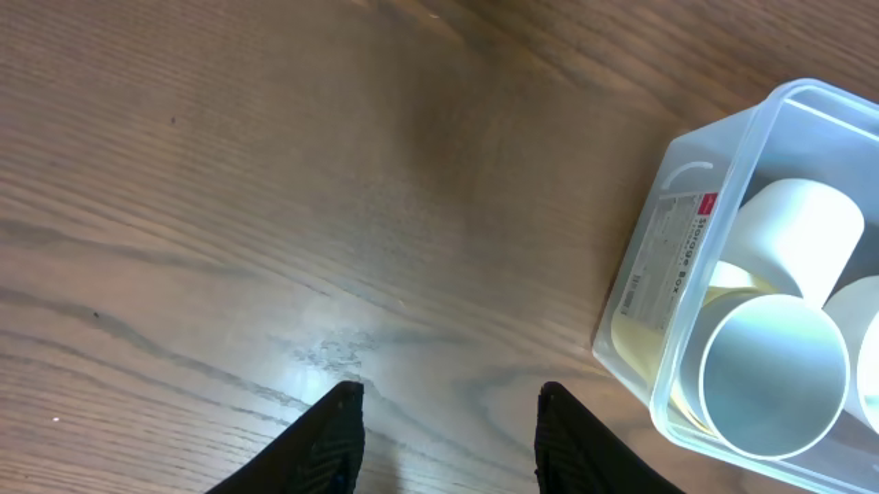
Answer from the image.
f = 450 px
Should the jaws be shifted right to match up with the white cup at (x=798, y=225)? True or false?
true
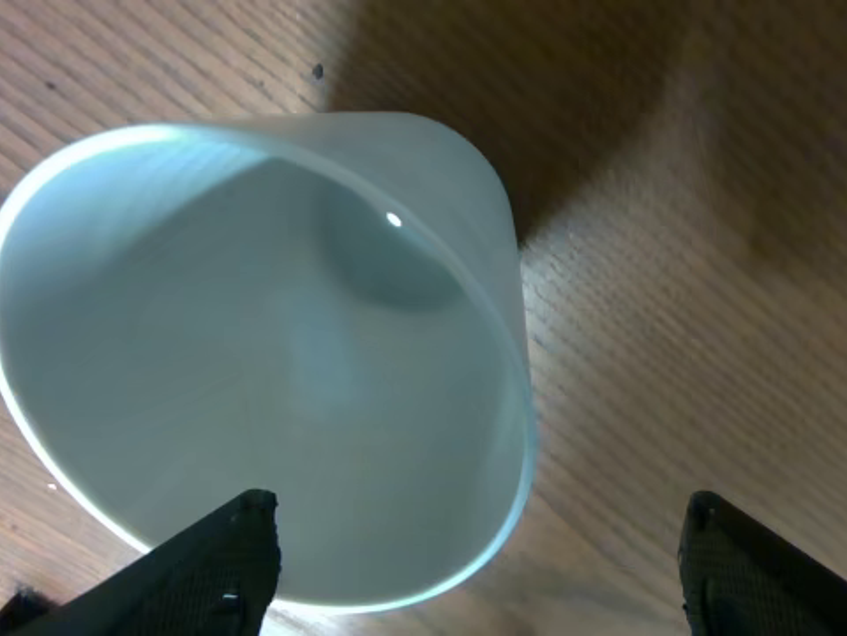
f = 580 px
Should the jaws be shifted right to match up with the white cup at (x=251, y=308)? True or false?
false
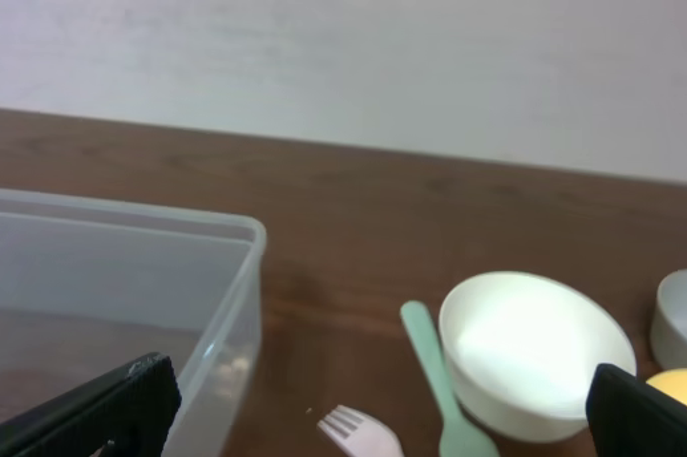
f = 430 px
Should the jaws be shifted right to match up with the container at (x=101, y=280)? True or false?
false
